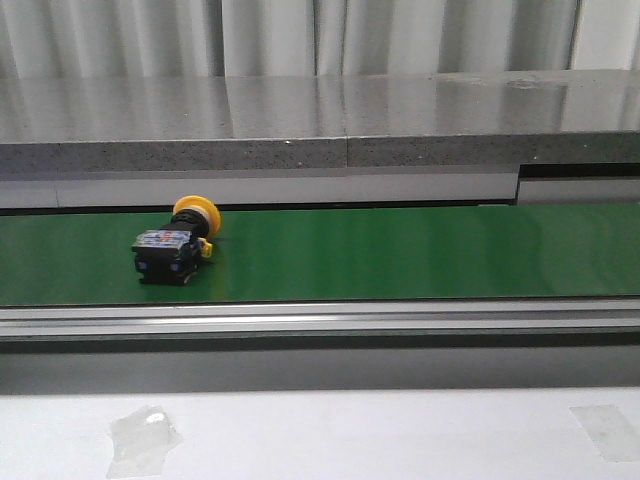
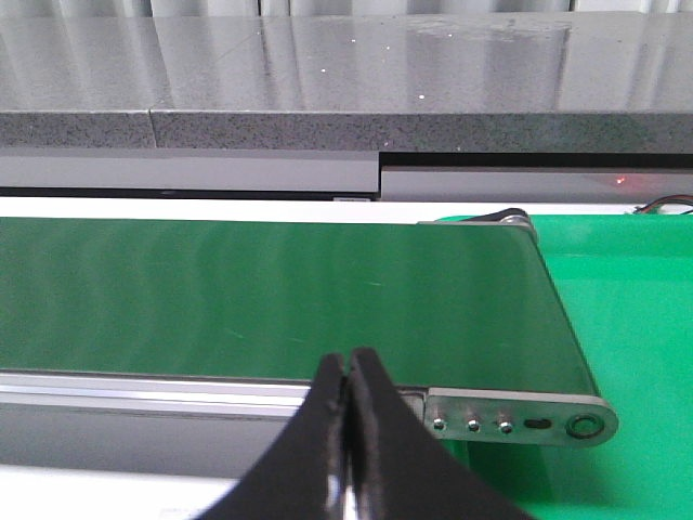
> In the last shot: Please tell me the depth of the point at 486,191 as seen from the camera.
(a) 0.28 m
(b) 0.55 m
b
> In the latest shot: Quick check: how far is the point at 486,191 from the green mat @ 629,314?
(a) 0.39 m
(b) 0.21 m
b
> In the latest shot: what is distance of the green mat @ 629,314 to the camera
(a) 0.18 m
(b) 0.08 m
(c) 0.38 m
c
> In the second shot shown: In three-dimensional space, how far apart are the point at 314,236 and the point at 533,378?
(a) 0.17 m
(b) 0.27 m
a
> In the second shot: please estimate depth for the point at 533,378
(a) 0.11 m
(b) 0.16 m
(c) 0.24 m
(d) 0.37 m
c
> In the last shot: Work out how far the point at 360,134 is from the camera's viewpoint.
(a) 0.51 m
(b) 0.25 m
a
